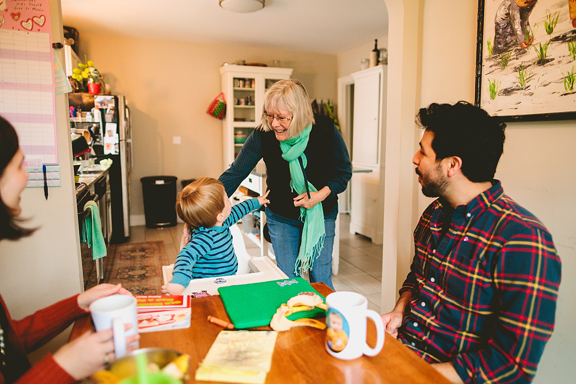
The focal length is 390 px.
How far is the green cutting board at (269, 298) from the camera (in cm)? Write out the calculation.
Edges: (225, 310), (322, 295)
Physical size ≈ 25.7 cm
Size in pixels = √((322 − 225)² + (310 − 295)²) = 98 px
Distance = focal length × physical size / size in pixels = 390 × 25.7 / 98 = 102.3 cm
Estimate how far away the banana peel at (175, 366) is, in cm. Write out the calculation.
Edges: (164, 373), (188, 354)
Physical size ≈ 4.7 cm
Size in pixels = √((188 − 164)² + (373 − 354)²) = 31 px
Distance = focal length × physical size / size in pixels = 390 × 4.7 / 31 = 59.1 cm
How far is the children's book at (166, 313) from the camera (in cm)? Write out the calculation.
Edges: (137, 312), (191, 312)
Physical size ≈ 13.5 cm
Size in pixels = 191 − 137 = 54 px
Distance = focal length × physical size / size in pixels = 390 × 13.5 / 54 = 97.5 cm
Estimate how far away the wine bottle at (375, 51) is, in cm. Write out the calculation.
Edges: (376, 38), (374, 66)
Physical size ≈ 32.8 cm
Size in pixels = √((376 − 374)² + (66 − 38)²) = 28 px
Distance = focal length × physical size / size in pixels = 390 × 32.8 / 28 = 456.9 cm
